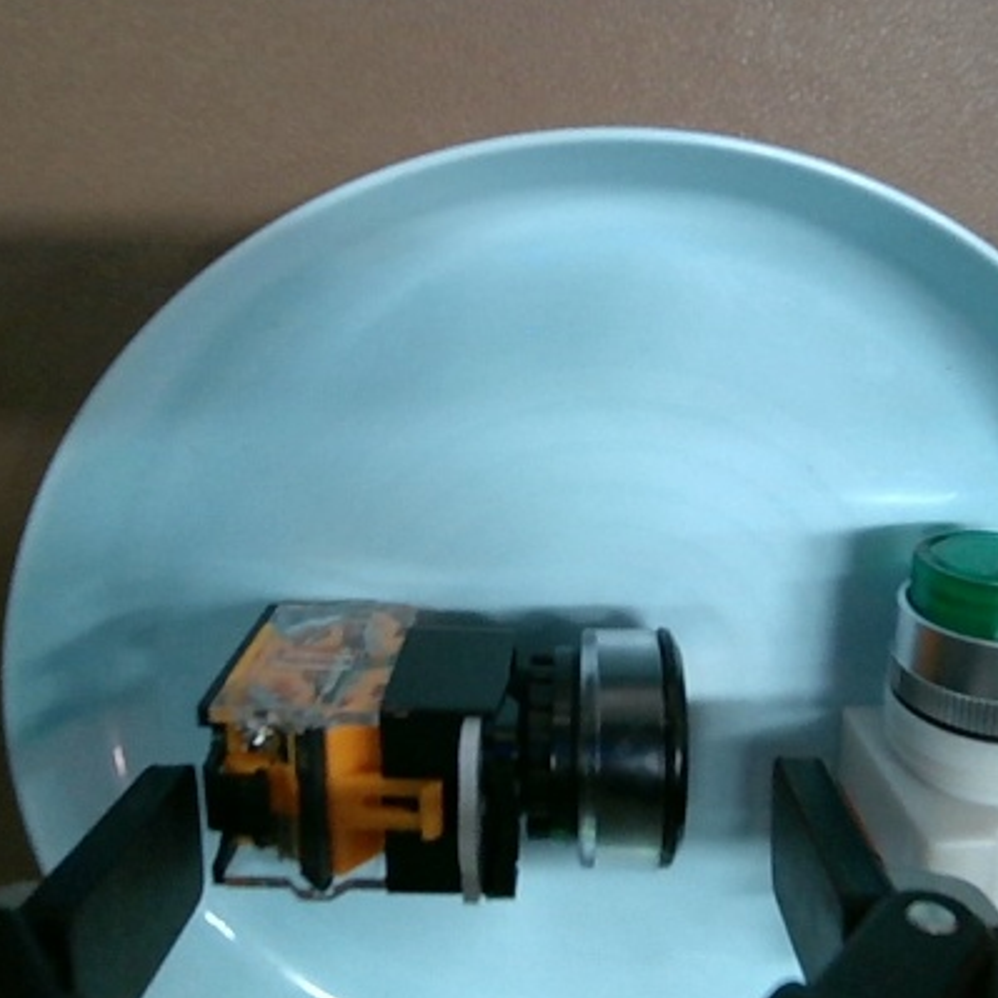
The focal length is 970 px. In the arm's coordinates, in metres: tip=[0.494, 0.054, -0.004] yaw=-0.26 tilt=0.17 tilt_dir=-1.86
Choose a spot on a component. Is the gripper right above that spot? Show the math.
Component: pixel (391, 741)
Where the gripper would land: (492, 782)
Error right in the image ≈ -0.010 m
Error up in the image ≈ 0.027 m
Image right, in the arm's axes = (cos(yaw), sin(yaw)) = (cos(-0.26), sin(-0.26)) = (0.966, -0.257)
Image up, in the arm's axes = (-sin(yaw), cos(yaw)) = (0.257, 0.966)
Move = error right * image right + error up * image up = -0.010 * (0.966, -0.257) + 0.027 * (0.257, 0.966) = (-0.003, 0.029) m
Target = tip + move = (0.494, 0.054) + (-0.003, 0.029) = (0.491, 0.083) m
Distance to move = sqrt((-0.003)^2 + 0.029^2) = 0.029 m
Lined up (within 0.02 m)? 0.029 >= 0.02, so no
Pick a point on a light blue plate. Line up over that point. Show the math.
Light blue plate: pixel (671, 378)
Where the gripper would land: (492, 782)
Error right in the image ≈ 0.030 m
Error up in the image ≈ 0.069 m
Image right, in the arm's axes = (cos(yaw), sin(yaw)) = (cos(-0.26), sin(-0.26)) = (0.966, -0.257)
Image up, in the arm's axes = (-sin(yaw), cos(yaw)) = (0.257, 0.966)
Move = error right * image right + error up * image up = 0.030 * (0.966, -0.257) + 0.069 * (0.257, 0.966) = (0.047, 0.059) m
Target = tip + move = (0.494, 0.054) + (0.047, 0.059) = (0.541, 0.113) m
Distance to move = sqrt(0.047^2 + 0.059^2) = 0.075 m
Lined up before the move (within 0.02 m)? 0.075 >= 0.02, so no
